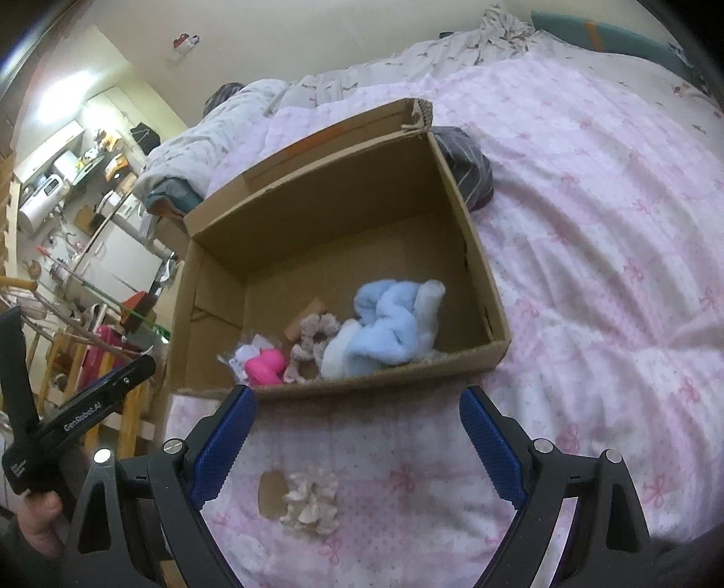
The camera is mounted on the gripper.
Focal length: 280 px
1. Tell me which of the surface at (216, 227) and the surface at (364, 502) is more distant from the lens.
The surface at (216, 227)
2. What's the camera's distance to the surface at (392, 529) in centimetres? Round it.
16 cm
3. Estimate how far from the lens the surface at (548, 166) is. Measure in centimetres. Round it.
24 cm
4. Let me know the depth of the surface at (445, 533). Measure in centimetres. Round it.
14 cm
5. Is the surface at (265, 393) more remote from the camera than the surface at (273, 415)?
No
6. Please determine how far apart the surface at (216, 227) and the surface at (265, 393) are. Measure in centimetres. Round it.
19 cm
